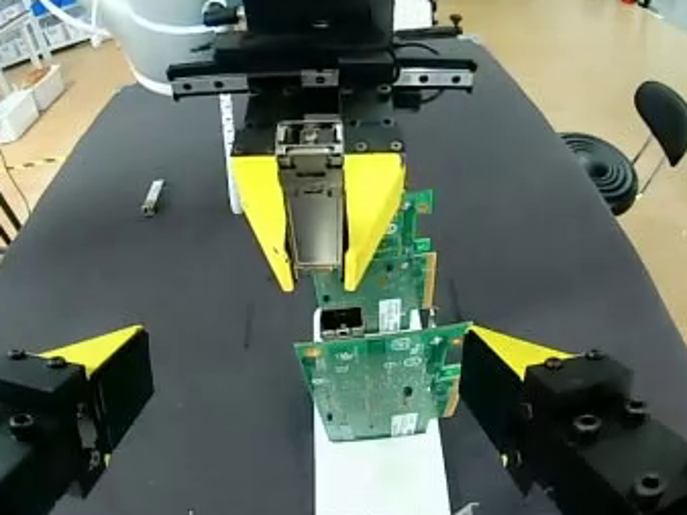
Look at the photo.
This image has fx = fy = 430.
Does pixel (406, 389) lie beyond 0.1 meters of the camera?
yes
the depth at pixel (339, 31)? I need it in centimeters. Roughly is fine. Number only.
17
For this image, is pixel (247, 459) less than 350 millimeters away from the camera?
yes
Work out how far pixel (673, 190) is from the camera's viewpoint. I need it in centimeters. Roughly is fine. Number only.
136
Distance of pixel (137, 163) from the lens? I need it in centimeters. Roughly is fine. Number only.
51
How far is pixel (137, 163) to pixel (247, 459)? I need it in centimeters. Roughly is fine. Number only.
41
